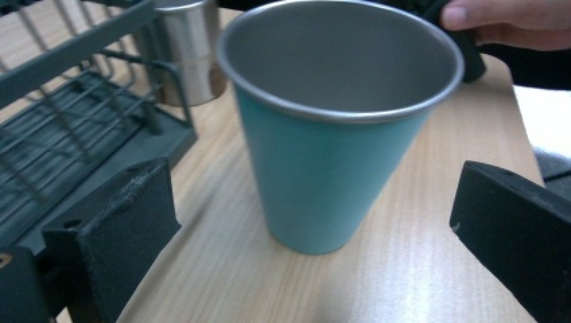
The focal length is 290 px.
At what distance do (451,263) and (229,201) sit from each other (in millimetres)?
140

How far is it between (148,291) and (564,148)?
118.9 cm

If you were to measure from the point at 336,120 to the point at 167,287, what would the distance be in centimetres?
13.5

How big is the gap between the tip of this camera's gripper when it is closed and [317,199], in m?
0.009

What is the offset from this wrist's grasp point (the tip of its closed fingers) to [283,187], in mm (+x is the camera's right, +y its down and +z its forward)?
(-10, 3, 6)

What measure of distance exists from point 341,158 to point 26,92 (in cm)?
12.3

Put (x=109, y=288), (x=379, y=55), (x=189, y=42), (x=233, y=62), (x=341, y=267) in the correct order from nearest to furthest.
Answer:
1. (x=109, y=288)
2. (x=233, y=62)
3. (x=379, y=55)
4. (x=341, y=267)
5. (x=189, y=42)

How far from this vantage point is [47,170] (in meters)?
0.171

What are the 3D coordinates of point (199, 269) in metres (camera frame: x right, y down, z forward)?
(-0.048, 0.060, 0.163)

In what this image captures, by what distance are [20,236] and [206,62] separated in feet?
0.536

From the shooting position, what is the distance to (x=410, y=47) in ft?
0.401

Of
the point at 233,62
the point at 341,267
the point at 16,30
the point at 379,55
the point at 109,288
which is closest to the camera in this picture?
the point at 109,288

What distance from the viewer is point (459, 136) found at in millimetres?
239

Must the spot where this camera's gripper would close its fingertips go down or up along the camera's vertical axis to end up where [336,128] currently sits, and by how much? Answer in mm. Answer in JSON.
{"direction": "up", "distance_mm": 17}

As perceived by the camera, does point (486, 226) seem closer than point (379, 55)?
Yes

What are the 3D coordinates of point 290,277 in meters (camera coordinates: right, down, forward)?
(0.003, 0.064, 0.161)

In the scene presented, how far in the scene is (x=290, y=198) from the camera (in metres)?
0.123

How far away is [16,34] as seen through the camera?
340 mm

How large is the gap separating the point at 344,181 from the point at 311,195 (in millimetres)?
17

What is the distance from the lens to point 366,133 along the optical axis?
0.084 metres

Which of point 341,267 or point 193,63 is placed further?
point 193,63

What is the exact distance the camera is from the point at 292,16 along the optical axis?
0.132 metres

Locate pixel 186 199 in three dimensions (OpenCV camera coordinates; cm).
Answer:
(-6.6, 2.5, 19.4)

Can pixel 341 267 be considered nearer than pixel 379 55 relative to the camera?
No

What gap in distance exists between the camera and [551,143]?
0.897m

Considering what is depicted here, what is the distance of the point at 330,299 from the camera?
0.506 ft

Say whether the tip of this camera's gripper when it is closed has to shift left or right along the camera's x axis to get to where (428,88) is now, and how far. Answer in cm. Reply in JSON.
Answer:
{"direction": "right", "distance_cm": 4.6}
